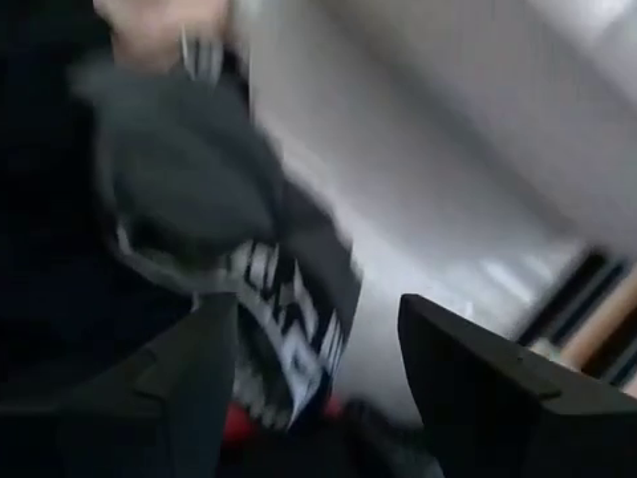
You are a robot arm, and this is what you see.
### What distance separates point (535, 357) from the camera?
1: 24 mm
2: 43 mm
3: 75 mm
4: 130 mm
3

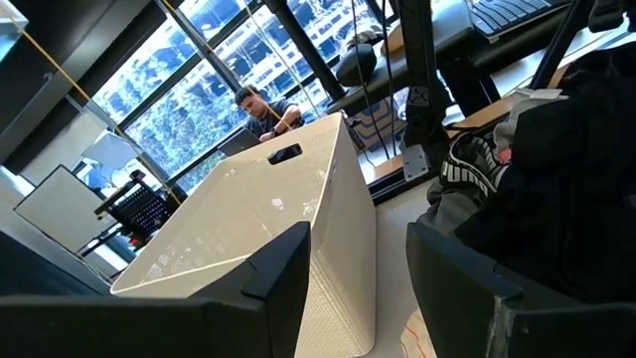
### What distance separates point (398, 259) from the camera?
1: 269 mm
2: 522 mm
2

